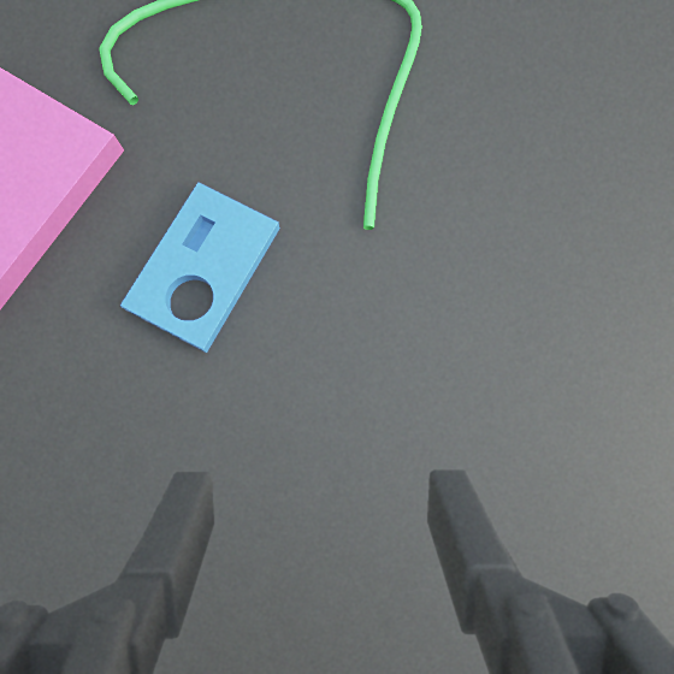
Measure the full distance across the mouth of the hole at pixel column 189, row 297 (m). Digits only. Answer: 0.029
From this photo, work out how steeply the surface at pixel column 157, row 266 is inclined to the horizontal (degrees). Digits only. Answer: 0
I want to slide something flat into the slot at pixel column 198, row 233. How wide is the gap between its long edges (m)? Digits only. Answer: 0.011
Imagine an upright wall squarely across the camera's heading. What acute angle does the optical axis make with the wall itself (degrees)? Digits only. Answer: 13
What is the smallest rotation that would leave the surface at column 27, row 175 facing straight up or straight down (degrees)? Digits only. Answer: 0
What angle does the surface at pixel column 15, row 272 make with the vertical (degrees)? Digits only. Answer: 1
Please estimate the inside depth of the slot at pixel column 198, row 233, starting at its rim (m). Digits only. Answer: 0.008
